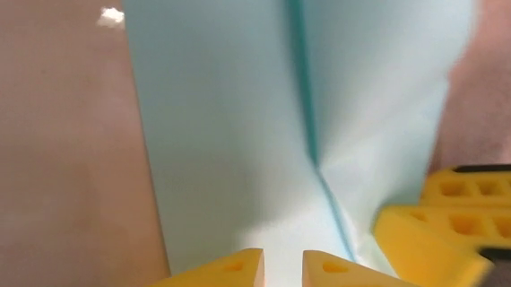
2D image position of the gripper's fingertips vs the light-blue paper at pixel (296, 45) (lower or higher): lower
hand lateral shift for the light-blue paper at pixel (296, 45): right: 0.3 centimetres
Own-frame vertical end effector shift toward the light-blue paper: up
